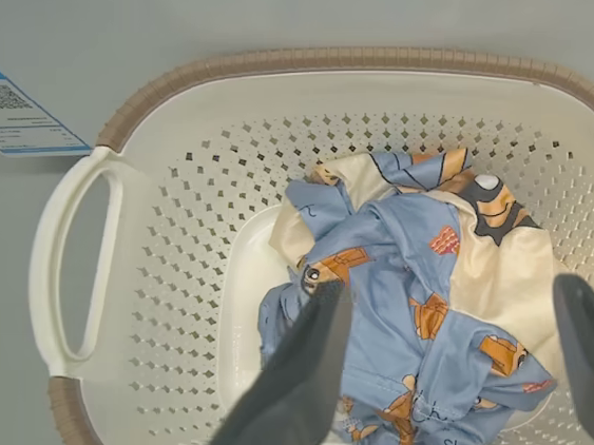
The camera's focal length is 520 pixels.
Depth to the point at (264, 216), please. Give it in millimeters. Roughly 391 millimeters.
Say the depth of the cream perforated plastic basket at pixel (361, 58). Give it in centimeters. About 28.7 centimeters from the camera.
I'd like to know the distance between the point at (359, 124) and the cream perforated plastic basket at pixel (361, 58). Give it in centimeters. Just about 5.1 centimeters.
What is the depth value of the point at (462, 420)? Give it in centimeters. The point at (462, 420) sits about 28.0 centimeters away.
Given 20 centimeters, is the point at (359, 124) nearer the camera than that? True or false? False
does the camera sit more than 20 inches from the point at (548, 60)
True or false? False
